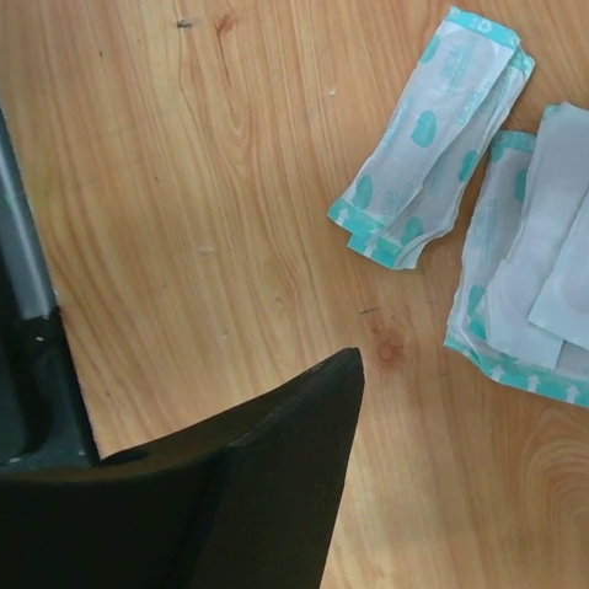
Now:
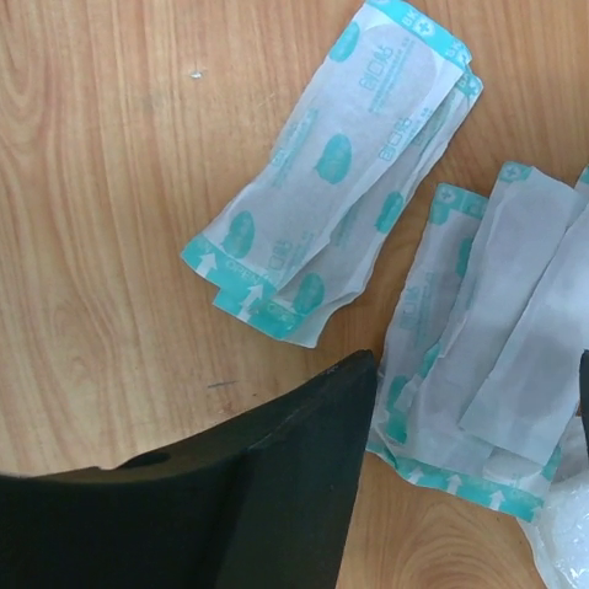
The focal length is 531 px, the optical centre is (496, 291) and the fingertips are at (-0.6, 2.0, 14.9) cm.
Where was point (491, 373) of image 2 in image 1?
[550, 275]
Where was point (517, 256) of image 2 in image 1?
[562, 176]
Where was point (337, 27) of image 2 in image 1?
[422, 39]
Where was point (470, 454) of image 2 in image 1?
[542, 349]
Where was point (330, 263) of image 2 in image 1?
[426, 208]
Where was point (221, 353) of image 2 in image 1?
[367, 287]
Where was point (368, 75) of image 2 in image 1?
[446, 67]
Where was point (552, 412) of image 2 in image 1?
out of view
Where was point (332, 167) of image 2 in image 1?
[423, 135]
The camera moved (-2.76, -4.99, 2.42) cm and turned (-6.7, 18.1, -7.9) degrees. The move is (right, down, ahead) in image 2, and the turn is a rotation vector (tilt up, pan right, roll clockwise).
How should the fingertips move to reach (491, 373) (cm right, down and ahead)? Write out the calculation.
In image 1: (550, 275)
Lens distortion: small
Corrected for the turn = (550, 275) rotated by (6.7, -18.1, 7.9) degrees = (387, 207)
Parallax in y = 207 - 373 = -166 px
Pixels from centre = 207 - 291 = -84 px
Depth = (focal length * move down - pixels from centre * move ahead) / parallax = (531 * (-4.99) - (-84) * 2.42) / (-166) = (-2649.69 - (-203.28)) / (-166) = -2446.41 / (-166) = 14.7 cm
Right of the camera = (x - centre x) * depth / focal length = (491 - 496) * 14.7 / 531 = -0.1 cm
Down from the camera = (y - centre y) * depth / focal length = (373 - 291) * 14.7 / 531 = 2.3 cm
From the fingertips = (right, down, depth) - fingertips = (-0.1, 2.3, 14.7) - (-0.6, 2.0, 14.9) = (0.5, 0.3, -0.2) cm
Between the fingers? yes
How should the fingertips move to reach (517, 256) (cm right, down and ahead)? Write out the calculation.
In image 1: (562, 176)
Lens distortion: small
Corrected for the turn = (562, 176) rotated by (6.7, -18.1, 7.9) degrees = (413, 107)
Parallax in y = 107 - 256 = -149 px
Pixels from centre = 107 - 291 = -184 px
Depth = (focal length * move down - pixels from centre * move ahead) / parallax = (531 * (-4.99) - (-184) * 2.42) / (-149) = (-2649.69 - (-445.28)) / (-149) = -2204.41 / (-149) = 14.8 cm
Right of the camera = (x - centre x) * depth / focal length = (517 - 496) * 14.8 / 531 = 0.6 cm
Down from the camera = (y - centre y) * depth / focal length = (256 - 291) * 14.8 / 531 = -1.0 cm
From the fingertips = (right, down, depth) - fingertips = (0.6, -1.0, 14.8) - (-0.6, 2.0, 14.9) = (1.2, -3.0, -0.1) cm
Between the fingers? no
